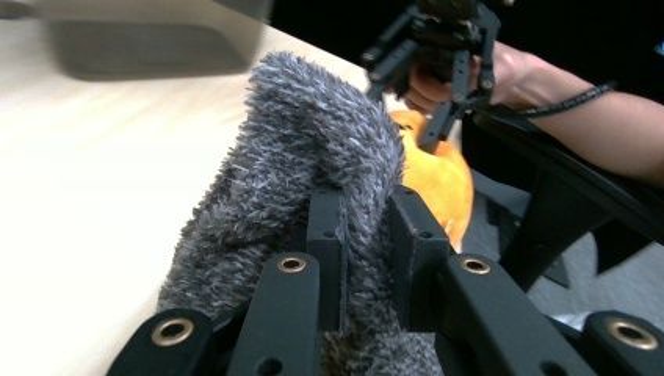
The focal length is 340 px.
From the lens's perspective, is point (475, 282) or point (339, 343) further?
point (339, 343)

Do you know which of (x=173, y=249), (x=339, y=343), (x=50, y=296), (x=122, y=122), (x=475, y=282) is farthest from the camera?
(x=122, y=122)

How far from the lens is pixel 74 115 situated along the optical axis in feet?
0.903

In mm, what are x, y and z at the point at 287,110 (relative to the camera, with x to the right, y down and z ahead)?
(-12, -21, 93)

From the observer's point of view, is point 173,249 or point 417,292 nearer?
point 417,292

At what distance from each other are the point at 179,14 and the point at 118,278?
240 millimetres

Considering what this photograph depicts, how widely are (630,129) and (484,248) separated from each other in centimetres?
107.6

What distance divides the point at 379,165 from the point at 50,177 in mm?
246

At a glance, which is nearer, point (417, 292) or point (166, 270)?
point (417, 292)

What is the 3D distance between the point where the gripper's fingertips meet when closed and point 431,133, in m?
0.128

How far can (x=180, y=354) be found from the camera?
0.167ft

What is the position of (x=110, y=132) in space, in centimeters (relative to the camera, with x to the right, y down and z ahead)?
(-18.1, -4.6, 27.5)

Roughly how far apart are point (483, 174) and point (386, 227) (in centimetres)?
142.7

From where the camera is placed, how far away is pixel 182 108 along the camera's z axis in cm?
32.4

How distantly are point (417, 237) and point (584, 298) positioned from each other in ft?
5.282

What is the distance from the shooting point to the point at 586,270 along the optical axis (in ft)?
4.671

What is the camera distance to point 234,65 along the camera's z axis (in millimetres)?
390

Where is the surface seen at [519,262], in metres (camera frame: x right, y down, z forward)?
(0.274, 0.109, 0.495)

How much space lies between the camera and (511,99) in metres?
0.367

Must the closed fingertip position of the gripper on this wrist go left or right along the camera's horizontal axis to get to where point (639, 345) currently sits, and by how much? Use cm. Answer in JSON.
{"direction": "right", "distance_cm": 3.7}

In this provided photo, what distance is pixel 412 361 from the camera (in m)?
0.089

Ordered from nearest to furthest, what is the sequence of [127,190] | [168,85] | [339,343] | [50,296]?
[339,343] < [50,296] < [127,190] < [168,85]

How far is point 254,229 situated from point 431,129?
0.532 ft

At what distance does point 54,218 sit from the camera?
8.30 inches

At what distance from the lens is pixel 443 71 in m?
0.284

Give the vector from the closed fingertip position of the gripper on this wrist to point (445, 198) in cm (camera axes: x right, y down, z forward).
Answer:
(5.6, -0.2, 8.4)

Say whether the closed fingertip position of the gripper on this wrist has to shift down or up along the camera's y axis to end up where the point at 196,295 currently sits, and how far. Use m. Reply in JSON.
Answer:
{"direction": "down", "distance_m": 0.022}
